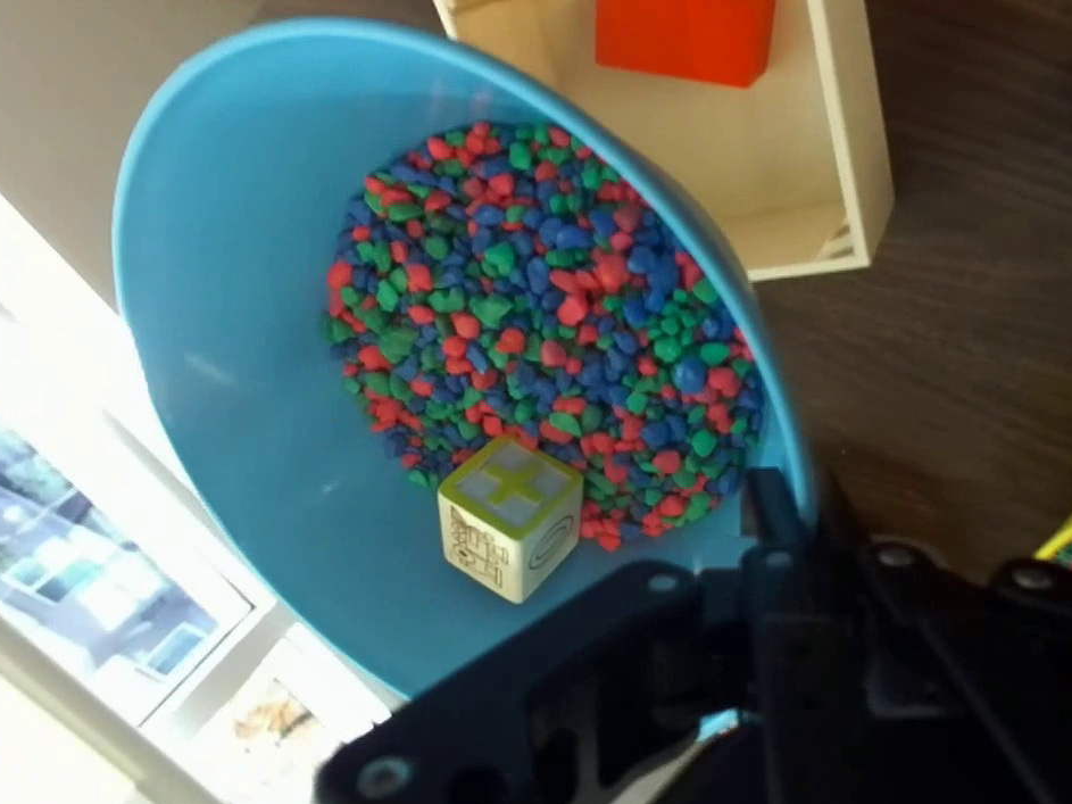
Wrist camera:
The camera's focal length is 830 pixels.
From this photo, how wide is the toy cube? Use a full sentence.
From the image, the width of the toy cube is estimated at 0.041 m.

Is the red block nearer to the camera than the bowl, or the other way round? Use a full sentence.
Between the bowl and the red block, the lens is nearest to the bowl.

